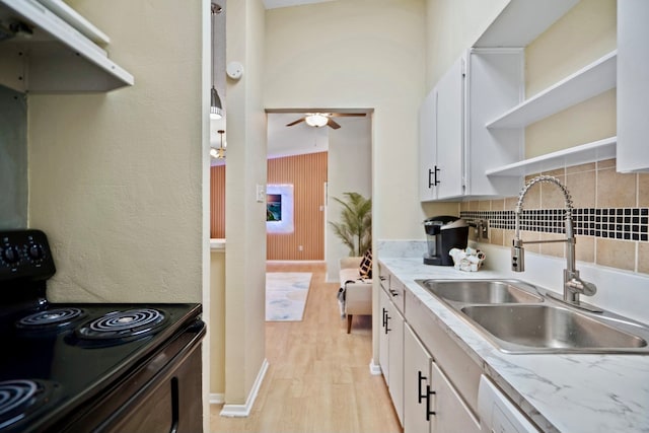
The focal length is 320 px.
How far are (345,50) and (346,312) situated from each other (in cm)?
245

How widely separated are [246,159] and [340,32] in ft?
4.52

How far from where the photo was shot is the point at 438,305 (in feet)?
3.93

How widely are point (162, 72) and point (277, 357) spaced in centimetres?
243

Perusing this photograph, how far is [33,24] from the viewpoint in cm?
71

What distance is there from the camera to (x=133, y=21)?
3.56ft

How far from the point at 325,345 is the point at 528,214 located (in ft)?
7.08

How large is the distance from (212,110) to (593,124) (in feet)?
8.96

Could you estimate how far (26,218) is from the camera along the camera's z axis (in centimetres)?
105

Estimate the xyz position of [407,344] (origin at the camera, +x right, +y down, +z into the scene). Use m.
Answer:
(0.42, 0.65, 1.60)

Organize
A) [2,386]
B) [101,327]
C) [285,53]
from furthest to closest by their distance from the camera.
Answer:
[285,53], [101,327], [2,386]

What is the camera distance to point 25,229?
3.30 feet

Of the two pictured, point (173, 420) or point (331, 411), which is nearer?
point (173, 420)

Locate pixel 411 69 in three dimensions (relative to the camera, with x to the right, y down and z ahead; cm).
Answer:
(69, -118, 253)

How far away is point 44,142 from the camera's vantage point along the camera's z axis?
1.06 meters

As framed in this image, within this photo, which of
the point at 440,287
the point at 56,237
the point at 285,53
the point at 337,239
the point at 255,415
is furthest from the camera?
the point at 337,239

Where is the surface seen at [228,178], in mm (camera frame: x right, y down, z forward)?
(-609, -238, 2004)

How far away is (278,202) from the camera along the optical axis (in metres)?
8.75

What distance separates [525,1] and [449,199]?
3.81ft

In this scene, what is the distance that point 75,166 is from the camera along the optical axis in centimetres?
107

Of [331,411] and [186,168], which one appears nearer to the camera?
[186,168]

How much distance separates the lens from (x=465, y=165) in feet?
5.73

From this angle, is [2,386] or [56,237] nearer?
[2,386]
